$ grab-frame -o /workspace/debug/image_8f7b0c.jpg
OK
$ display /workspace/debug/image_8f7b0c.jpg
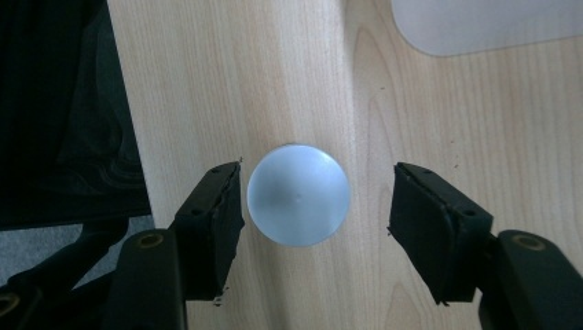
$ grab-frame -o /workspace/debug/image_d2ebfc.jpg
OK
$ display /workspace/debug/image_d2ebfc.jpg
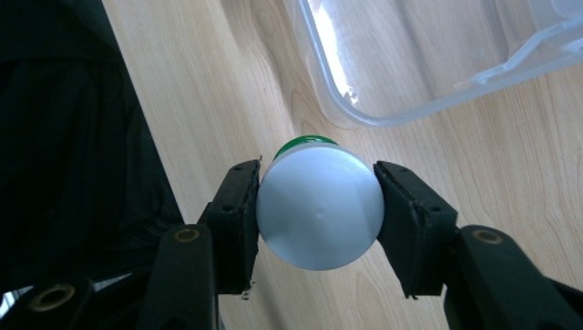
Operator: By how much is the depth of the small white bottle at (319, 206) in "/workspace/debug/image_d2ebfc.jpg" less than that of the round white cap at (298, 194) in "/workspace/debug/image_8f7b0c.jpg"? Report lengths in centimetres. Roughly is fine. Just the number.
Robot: 3
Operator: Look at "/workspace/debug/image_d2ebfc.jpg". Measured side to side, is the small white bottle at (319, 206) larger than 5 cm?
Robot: no
